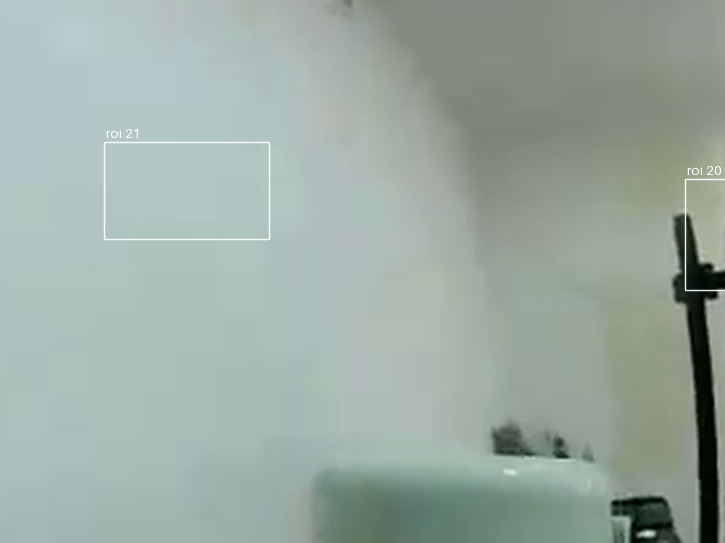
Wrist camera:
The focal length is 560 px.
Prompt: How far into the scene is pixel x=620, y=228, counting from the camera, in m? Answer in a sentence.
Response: The camera sees pixel x=620, y=228 at a depth of 2.27 m.

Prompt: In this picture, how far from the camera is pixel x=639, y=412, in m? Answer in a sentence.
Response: The camera sees pixel x=639, y=412 at a depth of 2.09 m.

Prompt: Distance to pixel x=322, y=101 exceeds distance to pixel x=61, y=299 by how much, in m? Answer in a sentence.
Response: From the viewpoint, pixel x=322, y=101 is farther than pixel x=61, y=299 by approximately 0.72 m.

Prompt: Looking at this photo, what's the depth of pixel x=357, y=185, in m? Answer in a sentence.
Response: The distance between the lens and pixel x=357, y=185 is 1.40 m.

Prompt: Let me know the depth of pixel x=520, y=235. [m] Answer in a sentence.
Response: The depth of pixel x=520, y=235 is 2.46 m.

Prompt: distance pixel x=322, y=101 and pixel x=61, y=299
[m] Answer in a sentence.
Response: The segment joining pixel x=322, y=101 and pixel x=61, y=299 has a length of 0.87 m.

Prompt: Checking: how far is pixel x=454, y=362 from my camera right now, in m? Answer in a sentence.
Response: Pixel x=454, y=362 is at a depth of 1.85 m.

